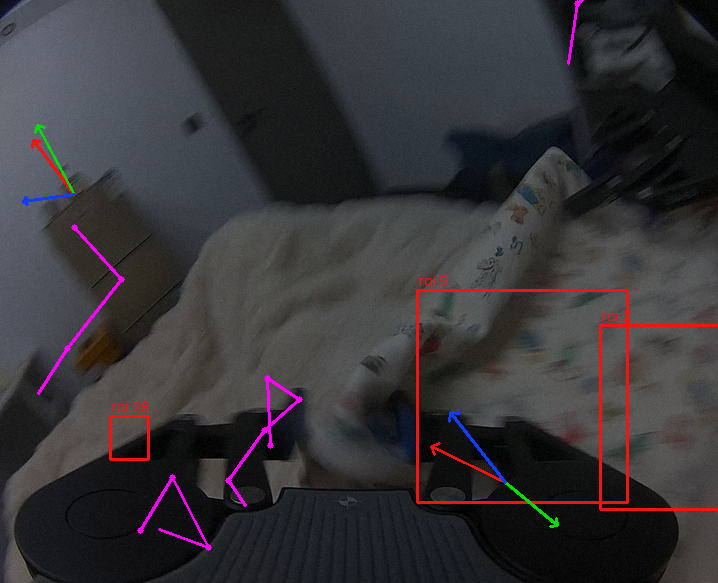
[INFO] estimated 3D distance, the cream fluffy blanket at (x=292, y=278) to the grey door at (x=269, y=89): 1.98 meters
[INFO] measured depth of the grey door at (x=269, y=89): 1.77 meters
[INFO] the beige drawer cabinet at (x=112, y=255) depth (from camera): 1.13 meters
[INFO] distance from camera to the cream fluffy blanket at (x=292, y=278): 0.45 meters
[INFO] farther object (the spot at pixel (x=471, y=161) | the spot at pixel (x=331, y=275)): the spot at pixel (x=471, y=161)
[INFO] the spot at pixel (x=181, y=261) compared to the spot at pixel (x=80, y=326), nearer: the spot at pixel (x=80, y=326)
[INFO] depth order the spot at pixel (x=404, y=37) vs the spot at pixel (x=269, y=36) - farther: the spot at pixel (x=269, y=36)
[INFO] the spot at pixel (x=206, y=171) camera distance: 1.68 meters
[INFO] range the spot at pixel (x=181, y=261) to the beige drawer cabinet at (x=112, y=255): 0.57 meters
